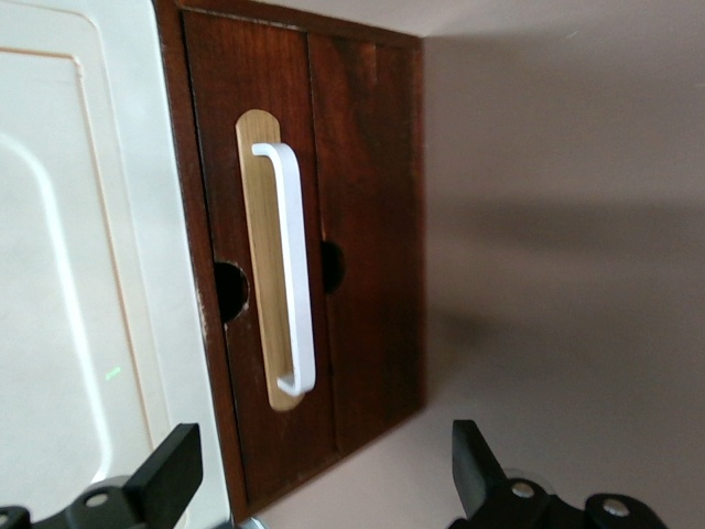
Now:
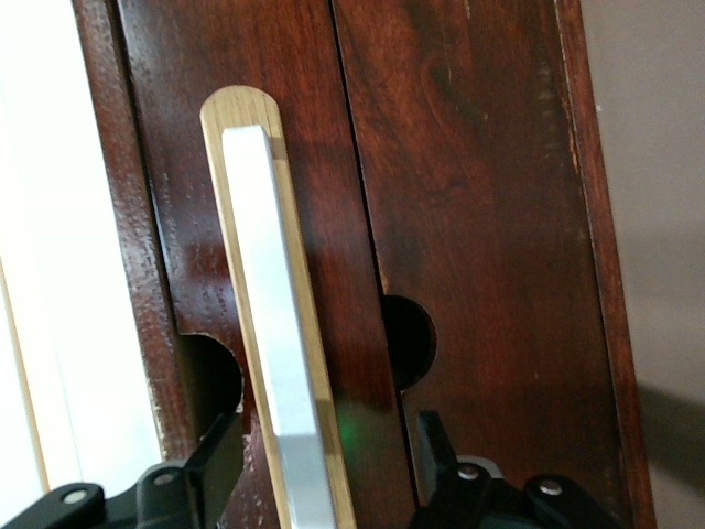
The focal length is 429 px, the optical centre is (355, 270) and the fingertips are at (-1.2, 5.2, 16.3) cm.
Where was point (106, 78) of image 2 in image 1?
[179, 91]
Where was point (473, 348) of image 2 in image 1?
[361, 271]
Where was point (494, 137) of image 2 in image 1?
[380, 156]
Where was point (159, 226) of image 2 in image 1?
[206, 194]
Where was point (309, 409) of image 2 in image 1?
[309, 311]
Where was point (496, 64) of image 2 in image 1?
[384, 114]
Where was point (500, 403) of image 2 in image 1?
[371, 300]
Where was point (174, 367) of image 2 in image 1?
[212, 282]
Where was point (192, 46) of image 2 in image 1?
[231, 78]
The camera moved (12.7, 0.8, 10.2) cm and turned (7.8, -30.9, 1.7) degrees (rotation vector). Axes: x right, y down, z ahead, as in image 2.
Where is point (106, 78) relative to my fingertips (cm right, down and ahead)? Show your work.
Same point in image 1: (179, 91)
Lens distortion: small
Without the rotation = (179, 91) rotated by (-7.8, 30.9, -1.7) degrees = (418, 168)
Parallax in x = 418 - 106 = 312 px
Pixels from centre = 418 - 355 = 63 px
Depth = (focal length * move right - pixels from centre * move ahead) / parallax = (429 * 12.7 - 63 * 10.2) / 312 = (5448.3 - 642.6) / 312 = 4805.7 / 312 = 15.4 cm
Right of the camera ≈ -9.1 cm
Down from the camera ≈ -7.0 cm
From the fingertips = (right, down, depth) - fingertips = (-9.1, -7.0, 15.4) - (-1.2, 5.2, 16.3) = (-7.9, -12.2, -0.9) cm
Would closing now pinch that exact spot? no
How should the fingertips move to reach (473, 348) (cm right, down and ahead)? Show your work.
Same point in image 1: (361, 271)
Lens distortion: small
Without the rotation = (361, 271) rotated by (-7.8, 30.9, -1.7) degrees = (623, 333)
Parallax in x = 623 - 473 = 150 px
Pixels from centre = 623 - 355 = 268 px
Depth = (focal length * move right - pixels from centre * move ahead) / parallax = (429 * 12.7 - 268 * 10.2) / 150 = (5448.3 - 2733.6) / 150 = 2714.7 / 150 = 18.1 cm
Right of the camera = (x - centre x) * depth / focal length = (473 - 355) * 18.1 / 429 = 5.0 cm
Down from the camera = (y - centre y) * depth / focal length = (348 - 270) * 18.1 / 429 = 3.3 cm
From the fingertips = (right, down, depth) - fingertips = (5.0, 3.3, 18.1) - (-1.2, 5.2, 16.3) = (6.2, -1.9, 1.8) cm
Would closing now pinch that exact spot? no
